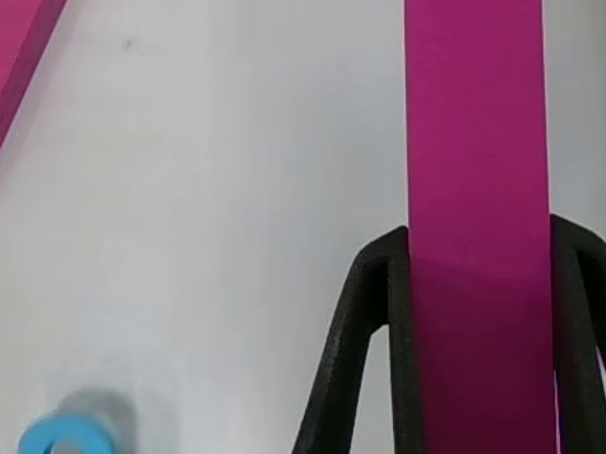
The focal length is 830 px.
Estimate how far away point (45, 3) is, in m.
0.174
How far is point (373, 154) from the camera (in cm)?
17.2
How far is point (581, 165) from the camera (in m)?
0.168
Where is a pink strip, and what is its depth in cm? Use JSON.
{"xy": [477, 126], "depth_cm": 11.9}
